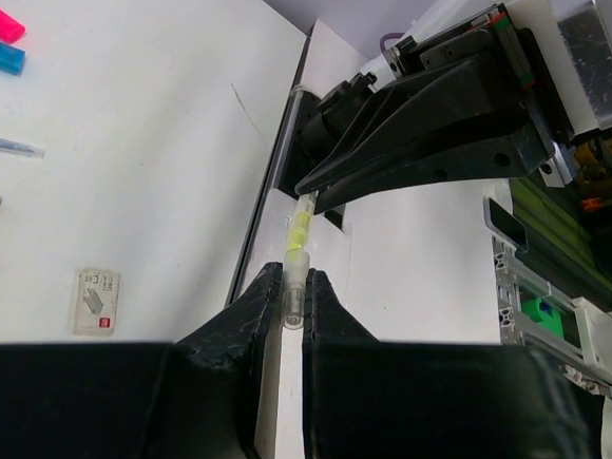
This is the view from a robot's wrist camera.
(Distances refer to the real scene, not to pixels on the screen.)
spatial distance point 425,235 to point 153,419 - 71.2 cm
point 383,166 behind point 153,419 (depth) - 17.6 cm
more remote of point 425,235 and point 497,223 - point 497,223
